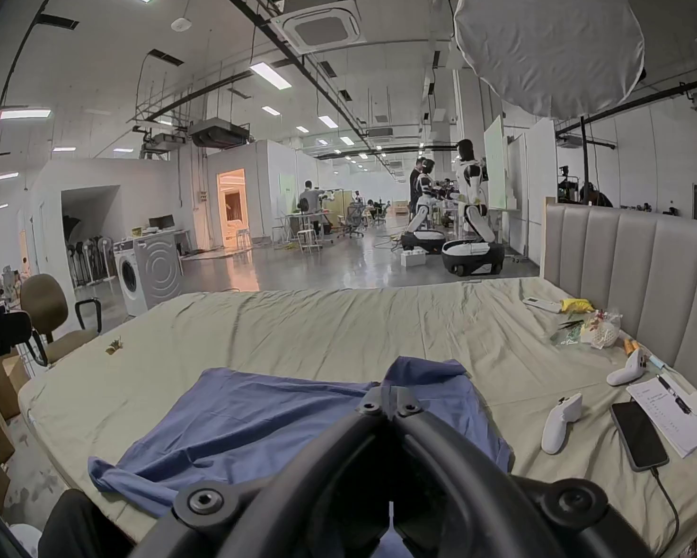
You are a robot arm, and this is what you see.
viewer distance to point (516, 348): 22 in
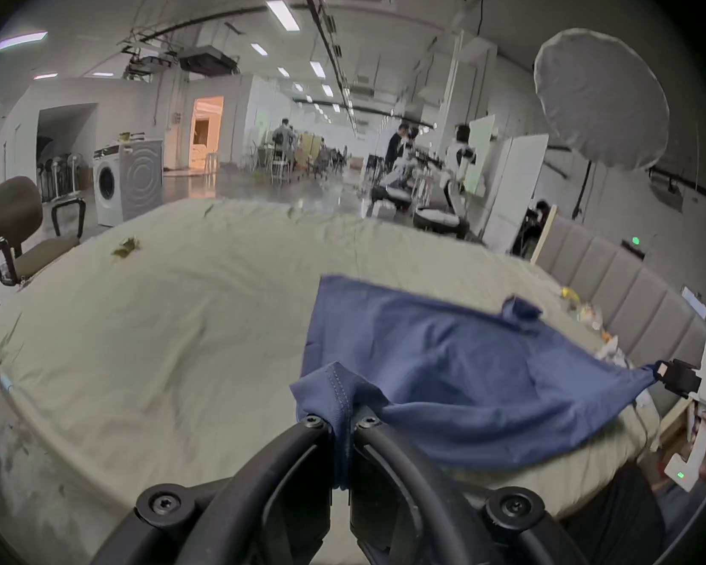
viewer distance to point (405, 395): 11 in
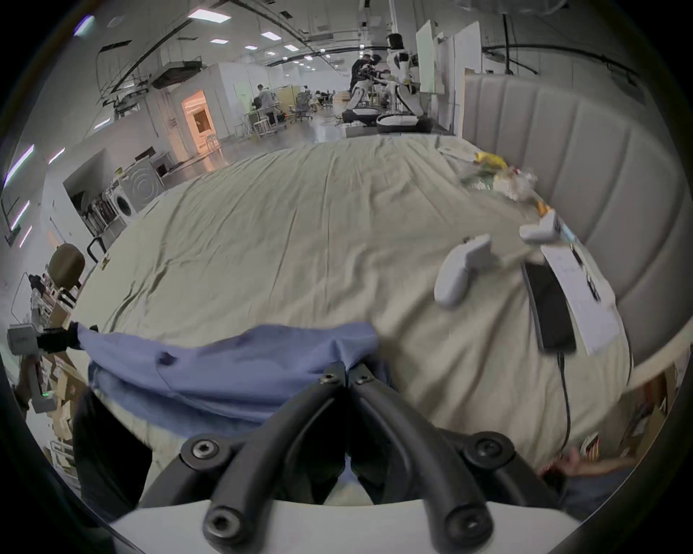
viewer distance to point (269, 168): 26 in
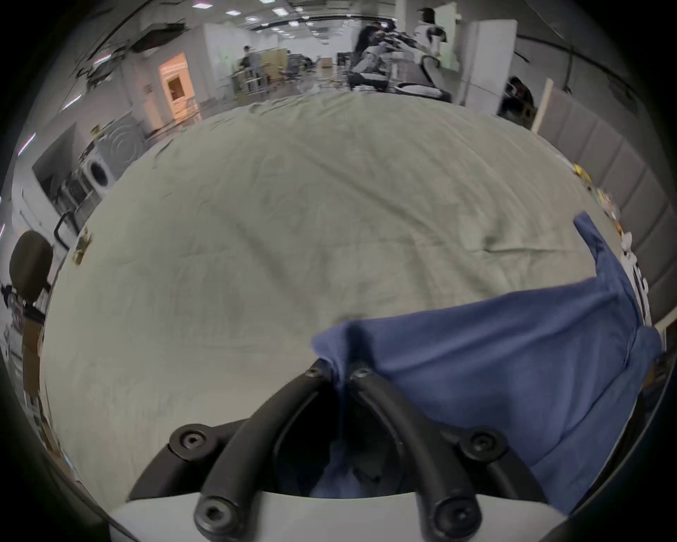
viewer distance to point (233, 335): 5 in
